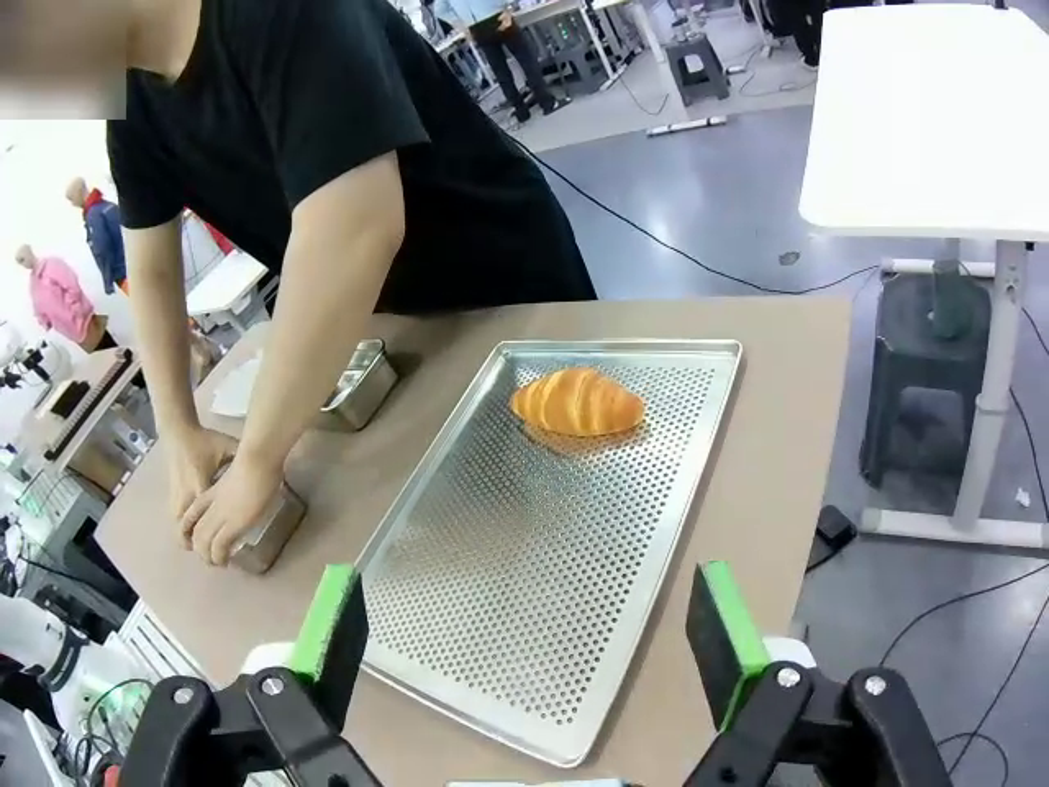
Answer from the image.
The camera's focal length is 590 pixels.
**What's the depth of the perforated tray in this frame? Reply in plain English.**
Approximately 500 millimeters.

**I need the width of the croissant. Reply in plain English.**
About 62 millimeters across.

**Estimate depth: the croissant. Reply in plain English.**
543 millimeters or so.

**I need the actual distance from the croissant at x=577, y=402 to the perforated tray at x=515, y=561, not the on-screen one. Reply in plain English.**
Roughly 155 millimeters.

